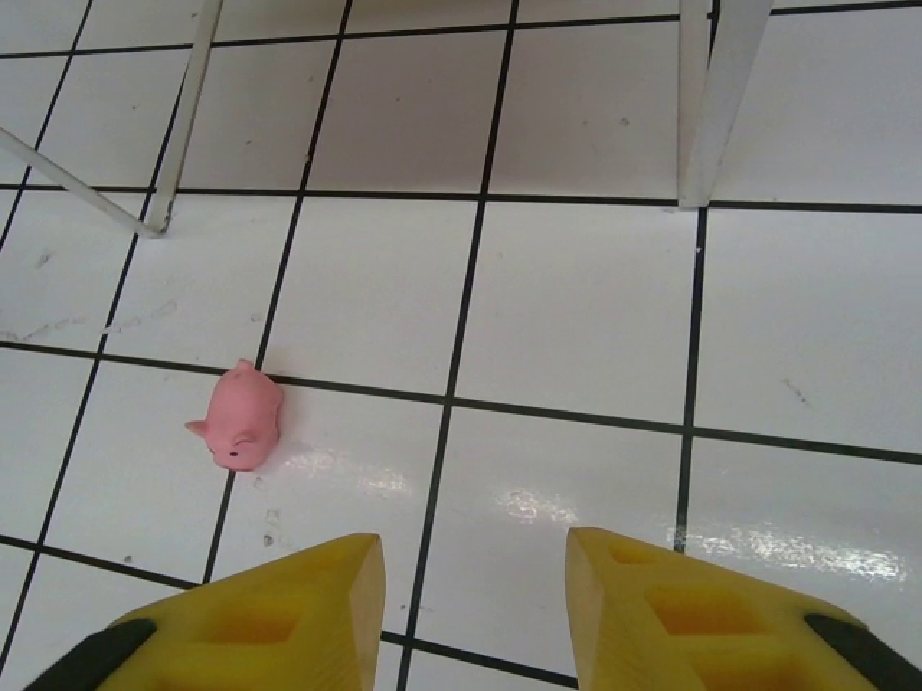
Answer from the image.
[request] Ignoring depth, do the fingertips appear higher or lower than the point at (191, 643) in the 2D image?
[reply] Higher
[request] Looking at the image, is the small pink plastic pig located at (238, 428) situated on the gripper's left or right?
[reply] Left
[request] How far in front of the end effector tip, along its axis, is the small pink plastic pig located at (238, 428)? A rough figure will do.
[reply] 14 centimetres
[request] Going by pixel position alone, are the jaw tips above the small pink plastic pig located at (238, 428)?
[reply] No
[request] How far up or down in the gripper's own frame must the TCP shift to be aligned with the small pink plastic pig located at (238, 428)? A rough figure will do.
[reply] Down 7 centimetres
